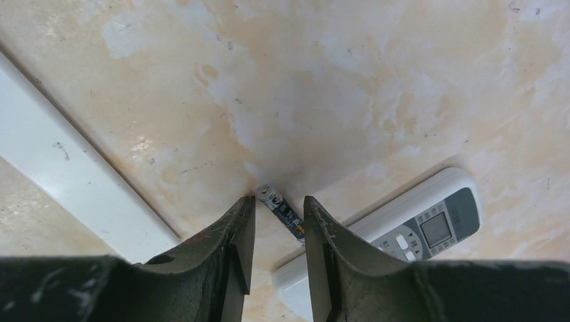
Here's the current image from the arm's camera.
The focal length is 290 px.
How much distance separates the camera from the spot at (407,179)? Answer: 168 mm.
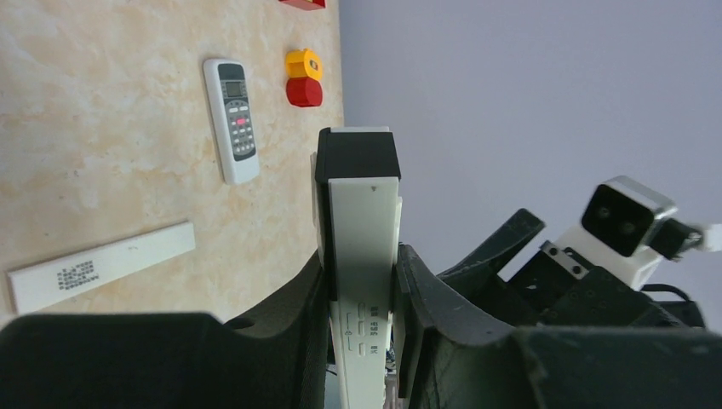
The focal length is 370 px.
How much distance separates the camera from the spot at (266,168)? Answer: 495 mm.
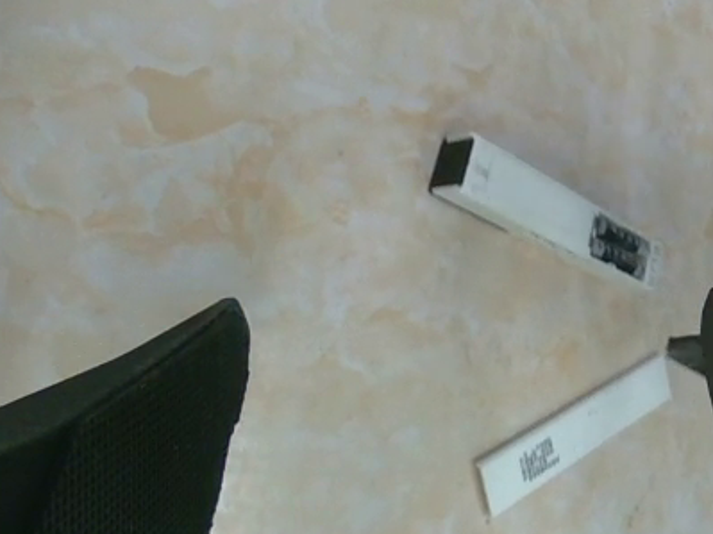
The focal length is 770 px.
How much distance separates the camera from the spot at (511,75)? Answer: 389 mm.
